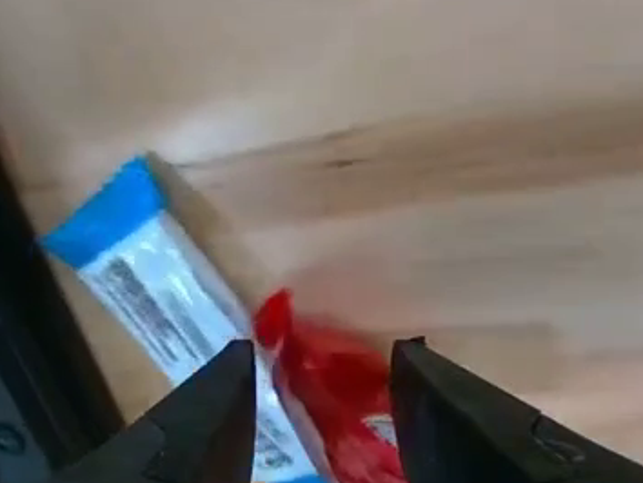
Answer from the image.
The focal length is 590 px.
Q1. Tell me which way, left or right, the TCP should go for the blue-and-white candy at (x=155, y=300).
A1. left

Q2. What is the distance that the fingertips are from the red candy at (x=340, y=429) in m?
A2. about 0.021 m

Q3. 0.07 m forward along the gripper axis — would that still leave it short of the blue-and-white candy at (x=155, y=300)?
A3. no

